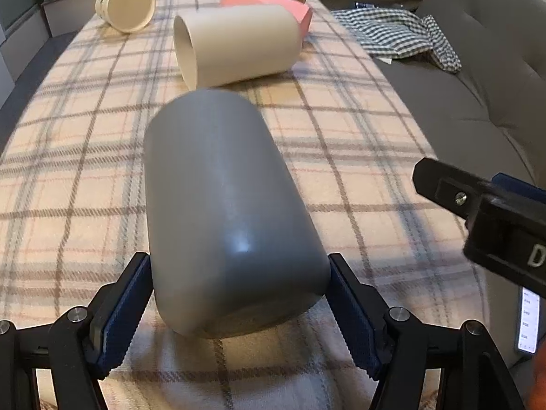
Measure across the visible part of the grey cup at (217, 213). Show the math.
Real size: about 6.2 cm
Edge pixels: (148, 243), (294, 182)
Apparent size = sqrt((294 - 148)^2 + (243 - 182)^2) = 158 px
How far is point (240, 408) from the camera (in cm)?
10.5
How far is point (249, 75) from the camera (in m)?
0.23
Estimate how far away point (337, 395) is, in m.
0.11
